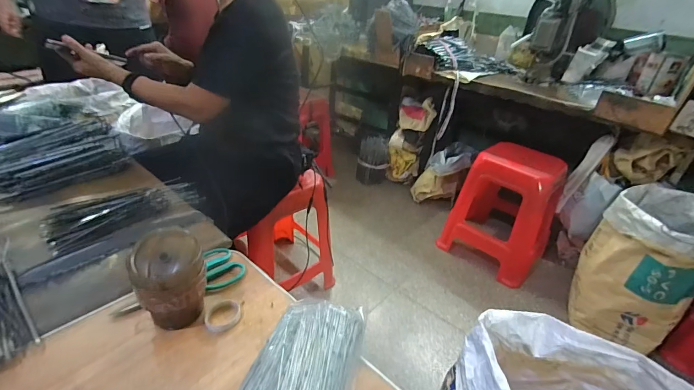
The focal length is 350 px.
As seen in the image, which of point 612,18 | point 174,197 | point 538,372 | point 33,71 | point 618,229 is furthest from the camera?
point 33,71

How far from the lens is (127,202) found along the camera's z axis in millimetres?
664

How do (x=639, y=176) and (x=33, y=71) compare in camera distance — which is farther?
(x=33, y=71)

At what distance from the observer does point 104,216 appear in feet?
2.038

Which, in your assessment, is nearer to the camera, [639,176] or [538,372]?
[538,372]

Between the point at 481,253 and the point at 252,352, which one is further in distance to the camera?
the point at 481,253

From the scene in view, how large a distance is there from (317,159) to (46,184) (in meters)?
1.474

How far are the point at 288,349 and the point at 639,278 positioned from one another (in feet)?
3.897

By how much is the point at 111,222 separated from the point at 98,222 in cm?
1.9

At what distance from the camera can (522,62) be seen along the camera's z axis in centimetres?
185.7

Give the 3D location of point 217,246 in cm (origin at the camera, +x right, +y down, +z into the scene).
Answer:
(-23.2, 9.1, 62.1)

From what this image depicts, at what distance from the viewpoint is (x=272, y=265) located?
1.087 m

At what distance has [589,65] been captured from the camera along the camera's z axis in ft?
5.226

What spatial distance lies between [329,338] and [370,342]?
32.78 inches

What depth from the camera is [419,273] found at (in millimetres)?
1497

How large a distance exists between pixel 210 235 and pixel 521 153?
1.406 meters

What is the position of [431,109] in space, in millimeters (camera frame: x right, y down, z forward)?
(463, -470, 1909)

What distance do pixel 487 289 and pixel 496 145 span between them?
25.70 inches

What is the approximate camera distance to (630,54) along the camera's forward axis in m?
1.628

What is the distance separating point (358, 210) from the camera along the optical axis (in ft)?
6.189

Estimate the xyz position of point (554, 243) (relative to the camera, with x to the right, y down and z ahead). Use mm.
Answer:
(1034, 241, 1728)

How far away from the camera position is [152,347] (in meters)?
0.451

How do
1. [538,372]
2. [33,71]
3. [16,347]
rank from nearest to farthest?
[16,347] < [538,372] < [33,71]
